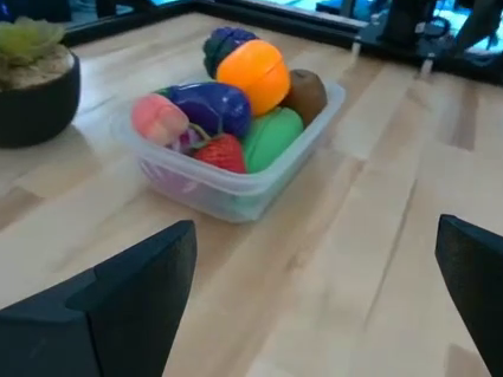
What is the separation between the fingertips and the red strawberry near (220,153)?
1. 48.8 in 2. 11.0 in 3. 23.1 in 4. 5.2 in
4
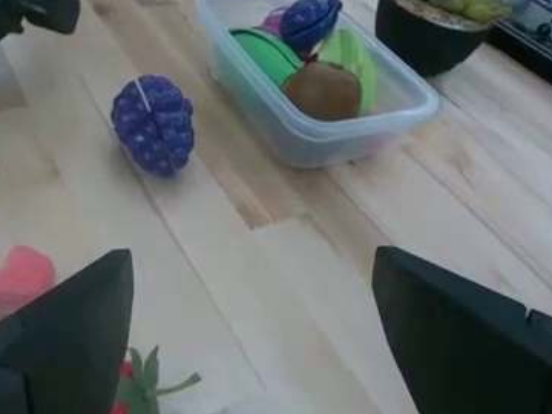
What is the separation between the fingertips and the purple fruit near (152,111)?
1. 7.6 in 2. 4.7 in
1
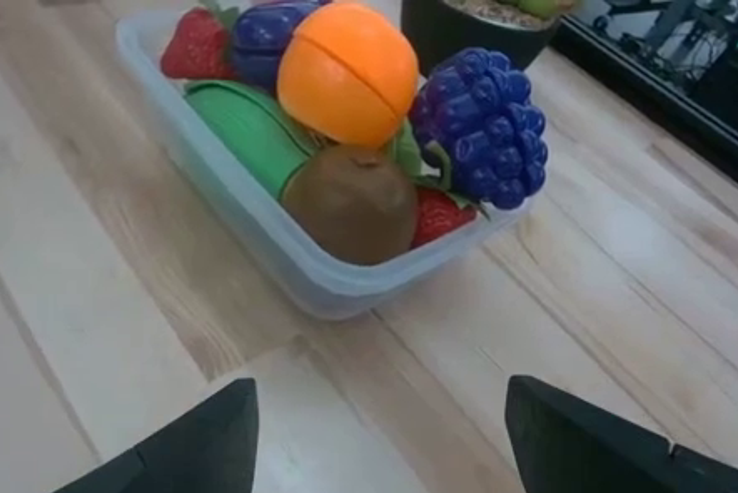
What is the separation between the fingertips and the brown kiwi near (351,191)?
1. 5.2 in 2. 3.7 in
2
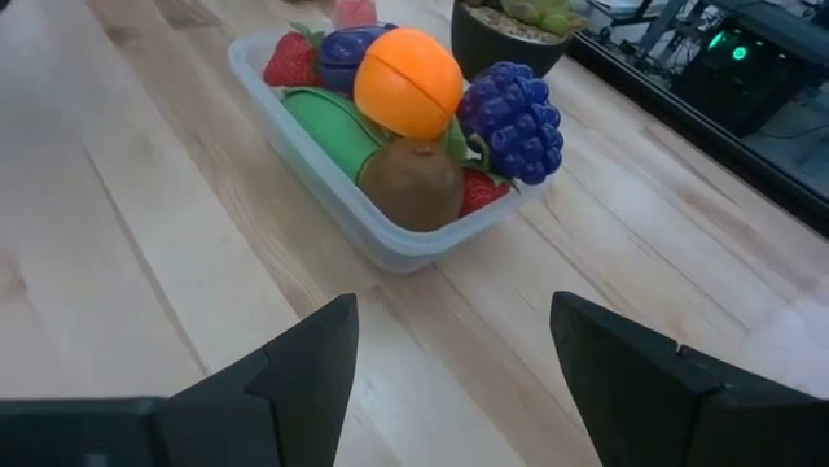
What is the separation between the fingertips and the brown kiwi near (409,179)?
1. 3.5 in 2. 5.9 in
1
